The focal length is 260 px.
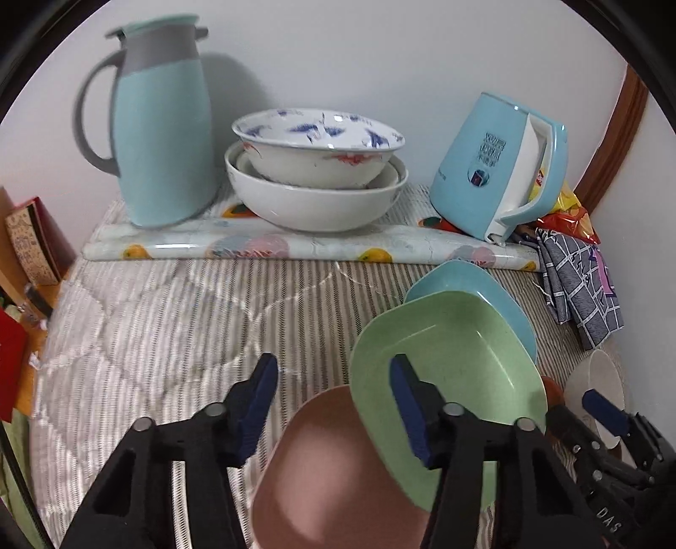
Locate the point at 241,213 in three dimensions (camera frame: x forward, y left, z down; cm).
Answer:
(27.4, 10.5, -9.2)

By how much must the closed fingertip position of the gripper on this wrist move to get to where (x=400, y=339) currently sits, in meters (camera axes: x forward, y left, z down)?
(0.038, -0.045, -0.004)

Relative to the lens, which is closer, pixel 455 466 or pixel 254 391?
pixel 455 466

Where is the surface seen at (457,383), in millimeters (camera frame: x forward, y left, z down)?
(165, -89, 65)

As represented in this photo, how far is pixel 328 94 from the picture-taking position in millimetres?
273

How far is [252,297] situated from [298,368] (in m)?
0.074

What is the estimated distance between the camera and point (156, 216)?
0.755ft

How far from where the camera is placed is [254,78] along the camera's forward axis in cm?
23.8

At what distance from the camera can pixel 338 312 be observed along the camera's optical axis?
0.222 meters

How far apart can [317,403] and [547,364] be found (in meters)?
0.275

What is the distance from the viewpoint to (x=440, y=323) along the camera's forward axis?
18.0 cm

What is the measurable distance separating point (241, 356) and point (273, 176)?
0.155 m

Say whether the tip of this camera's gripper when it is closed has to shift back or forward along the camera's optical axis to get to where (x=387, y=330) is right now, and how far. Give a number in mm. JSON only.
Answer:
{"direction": "forward", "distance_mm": 30}

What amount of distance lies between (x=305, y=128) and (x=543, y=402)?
387mm

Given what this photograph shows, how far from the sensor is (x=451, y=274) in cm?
24.4

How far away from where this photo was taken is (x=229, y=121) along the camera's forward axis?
0.913 ft

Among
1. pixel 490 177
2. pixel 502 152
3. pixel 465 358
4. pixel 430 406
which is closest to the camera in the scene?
pixel 430 406

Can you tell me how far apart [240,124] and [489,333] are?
306mm

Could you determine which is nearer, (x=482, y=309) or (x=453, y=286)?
(x=482, y=309)

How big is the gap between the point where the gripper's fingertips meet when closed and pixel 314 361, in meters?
0.068

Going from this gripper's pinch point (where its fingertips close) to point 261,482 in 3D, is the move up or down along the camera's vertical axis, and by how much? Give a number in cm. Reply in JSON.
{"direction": "down", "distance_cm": 7.3}

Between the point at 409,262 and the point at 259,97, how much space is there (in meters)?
0.288

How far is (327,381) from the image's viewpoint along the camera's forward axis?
0.187 metres

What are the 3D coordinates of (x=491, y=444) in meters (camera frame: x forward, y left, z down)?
(0.062, -0.051, 0.049)

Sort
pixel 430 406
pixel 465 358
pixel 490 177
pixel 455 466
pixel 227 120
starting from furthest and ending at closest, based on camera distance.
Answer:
1. pixel 227 120
2. pixel 490 177
3. pixel 465 358
4. pixel 430 406
5. pixel 455 466

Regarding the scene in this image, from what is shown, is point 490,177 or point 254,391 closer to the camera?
point 254,391

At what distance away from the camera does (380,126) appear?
0.265m
